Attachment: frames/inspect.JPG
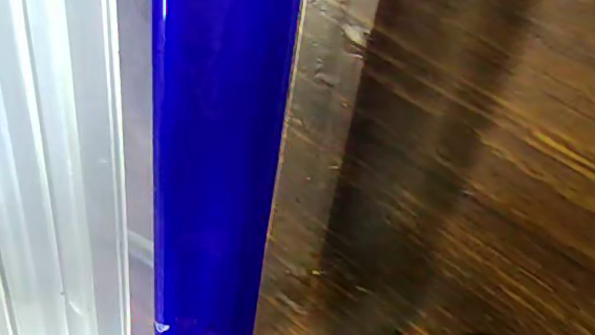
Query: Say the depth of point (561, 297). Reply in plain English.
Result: About 11.3cm from the camera.
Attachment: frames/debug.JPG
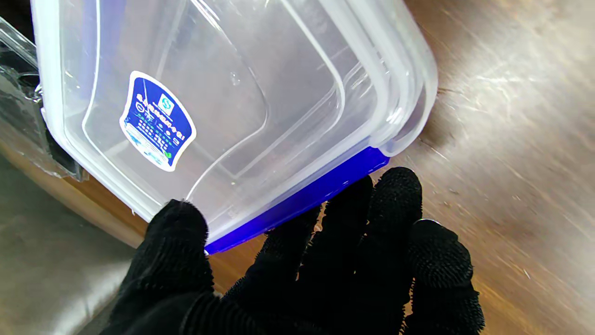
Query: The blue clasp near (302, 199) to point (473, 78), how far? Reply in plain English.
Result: My estimate is 9.6cm.
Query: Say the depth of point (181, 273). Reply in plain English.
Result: 7.7cm or so.
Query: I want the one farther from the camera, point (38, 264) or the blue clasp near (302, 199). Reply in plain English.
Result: Point (38, 264) is the farther one.
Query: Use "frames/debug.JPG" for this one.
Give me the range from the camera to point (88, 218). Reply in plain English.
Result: About 42.8cm.
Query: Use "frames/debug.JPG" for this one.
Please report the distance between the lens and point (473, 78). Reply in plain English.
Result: Approximately 11.5cm.
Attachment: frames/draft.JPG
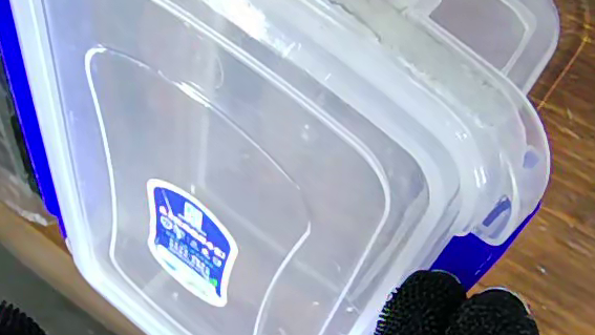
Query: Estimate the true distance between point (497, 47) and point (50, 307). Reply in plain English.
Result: About 44.7cm, straight-line.
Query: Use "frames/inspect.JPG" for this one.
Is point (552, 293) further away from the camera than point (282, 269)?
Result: nope
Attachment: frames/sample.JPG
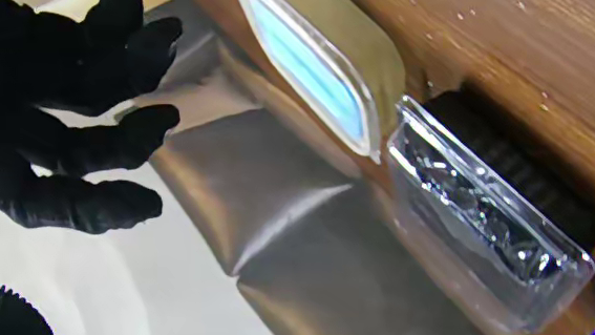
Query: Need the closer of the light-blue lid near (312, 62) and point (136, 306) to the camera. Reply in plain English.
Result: The light-blue lid near (312, 62) is in front.
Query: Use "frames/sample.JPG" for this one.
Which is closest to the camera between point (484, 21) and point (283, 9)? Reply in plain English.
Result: Point (484, 21) sits closer.
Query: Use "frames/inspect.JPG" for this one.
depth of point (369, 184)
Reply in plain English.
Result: Maybe 13.0cm.
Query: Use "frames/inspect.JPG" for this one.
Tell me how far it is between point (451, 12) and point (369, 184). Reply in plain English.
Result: Close to 4.0cm.
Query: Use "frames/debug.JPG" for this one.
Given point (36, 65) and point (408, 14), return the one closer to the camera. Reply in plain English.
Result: Point (408, 14) sits closer.
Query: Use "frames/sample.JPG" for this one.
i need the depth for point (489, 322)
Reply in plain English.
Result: Approximately 60.0cm.
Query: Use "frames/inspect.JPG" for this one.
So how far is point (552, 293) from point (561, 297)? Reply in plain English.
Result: Straight line: 0.2cm.
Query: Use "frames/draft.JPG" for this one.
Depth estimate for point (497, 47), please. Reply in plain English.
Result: 15.0cm from the camera.
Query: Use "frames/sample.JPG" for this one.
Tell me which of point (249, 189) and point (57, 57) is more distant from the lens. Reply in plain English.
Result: I think point (249, 189).
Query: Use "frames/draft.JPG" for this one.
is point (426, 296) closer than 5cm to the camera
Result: nope
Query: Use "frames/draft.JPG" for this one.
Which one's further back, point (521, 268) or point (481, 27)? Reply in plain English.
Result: Point (521, 268) is more distant.
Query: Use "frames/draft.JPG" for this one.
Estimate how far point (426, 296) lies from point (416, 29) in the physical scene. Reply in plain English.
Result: Somewhere around 5.0cm.
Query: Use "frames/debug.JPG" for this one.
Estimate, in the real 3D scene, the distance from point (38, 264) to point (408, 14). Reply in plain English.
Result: Looks like 52.6cm.
